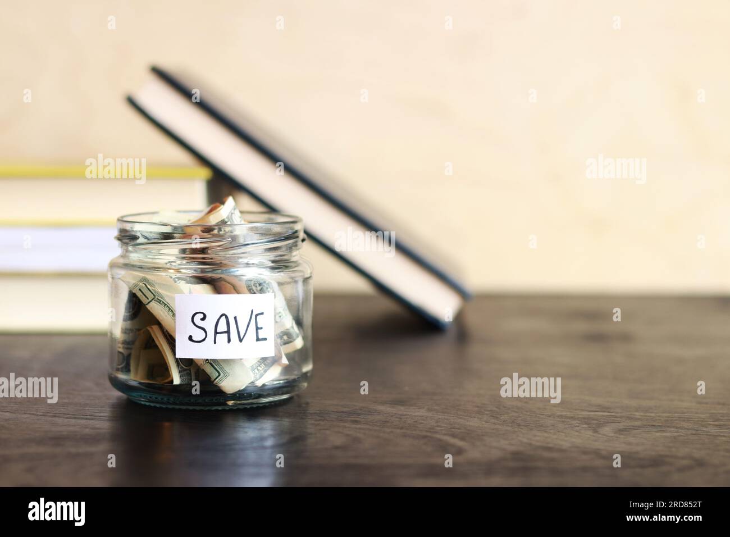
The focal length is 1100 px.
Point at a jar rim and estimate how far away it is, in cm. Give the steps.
Location: (211, 233)
Edge pixels: (114, 237), (303, 233)
Span in the image = √((303 - 114)² + (237 - 233)²) = 189 px
Physical span ≈ 8.3 cm
Depth = focal length × physical span / span in the image = 1100 × 8.3 / 189 = 48.3 cm
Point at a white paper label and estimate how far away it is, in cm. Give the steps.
Location: (224, 326)
Edge pixels: (175, 327), (273, 325)
Span in the image = √((273 - 175)² + (327 - 325)²) = 98 px
Physical span ≈ 4.1 cm
Depth = focal length × physical span / span in the image = 1100 × 4.1 / 98 = 46.0 cm
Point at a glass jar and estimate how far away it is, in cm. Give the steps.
Location: (209, 310)
Edge pixels: (110, 319), (310, 303)
Span in the image = √((310 - 110)² + (319 - 303)²) = 201 px
Physical span ≈ 8.6 cm
Depth = focal length × physical span / span in the image = 1100 × 8.6 / 201 = 47.1 cm
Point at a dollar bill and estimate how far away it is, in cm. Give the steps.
Location: (167, 318)
Edge pixels: (133, 271), (243, 386)
Span in the image = √((243 - 133)² + (386 - 271)²) = 159 px
Physical span ≈ 6.7 cm
Depth = focal length × physical span / span in the image = 1100 × 6.7 / 159 = 46.4 cm
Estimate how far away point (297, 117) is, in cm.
82.6
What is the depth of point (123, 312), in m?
0.48
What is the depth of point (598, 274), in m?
0.85
